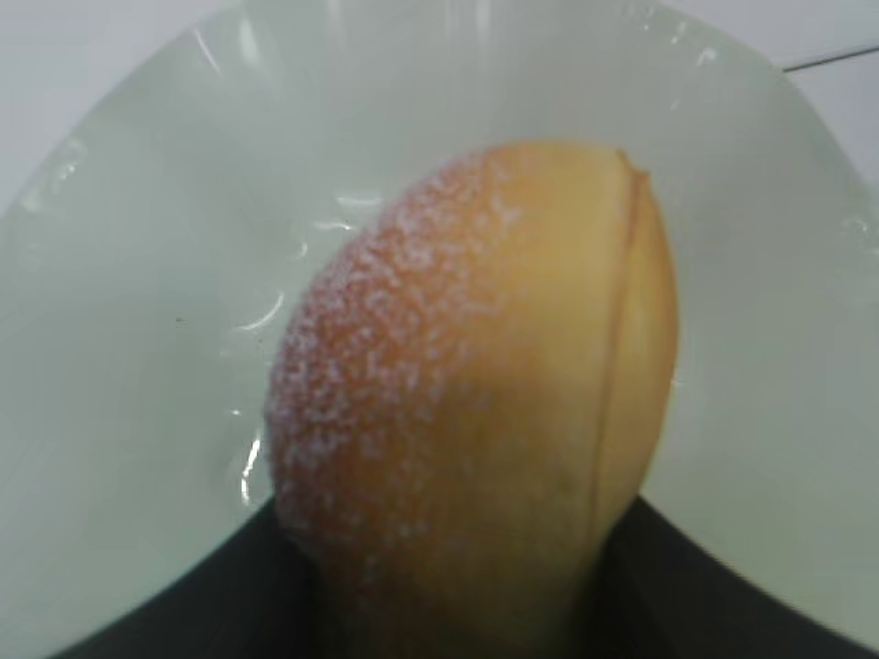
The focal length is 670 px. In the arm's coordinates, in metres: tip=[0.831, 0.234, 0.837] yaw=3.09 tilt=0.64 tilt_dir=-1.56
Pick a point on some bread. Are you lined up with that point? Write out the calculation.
Bread: at (482, 398)
Where the gripper would land if it went straight down: (453, 485)
Error right in the picture ≈ 0.004 m
Error up in the picture ≈ 0.010 m
Picture right, in the arm's axes = (cos(yaw), sin(yaw)) = (cos(3.09), sin(3.09)) = (-0.999, 0.052)
Picture up, in the arm's axes = (-sin(yaw), cos(yaw)) = (-0.052, -0.999)
Move = error right × picture right + error up × picture up = 0.004 × (-0.999, 0.052) + 0.010 × (-0.052, -0.999) = (-0.005, -0.010) m
Target = tip + move = (0.831, 0.234) + (-0.005, -0.010) = (0.826, 0.224) m
Length of the move = √((-0.005)² + (-0.010)²) = 0.011 m
Lined up (within 0.02 m)? 0.011 < 0.02, so yes
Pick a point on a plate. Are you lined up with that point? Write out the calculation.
Plate: at (124, 315)
Where the gripper would land if it went straight down: (453, 485)
Error right in the picture ≈ -0.084 m
Error up in the picture ≈ 0.042 m
Picture right, in the arm's axes = (cos(yaw), sin(yaw)) = (cos(3.09), sin(3.09)) = (-0.999, 0.052)
Picture up, in the arm's axes = (-sin(yaw), cos(yaw)) = (-0.052, -0.999)
Move = error right × picture right + error up × picture up = -0.084 × (-0.999, 0.052) + 0.042 × (-0.052, -0.999) = (0.082, -0.046) m
Target = tip + move = (0.831, 0.234) + (0.082, -0.046) = (0.913, 0.188) m
Length of the move = √(0.082² + (-0.046)²) = 0.094 m
Lined up (within 0.02 m)? 0.094 ≥ 0.02, so no
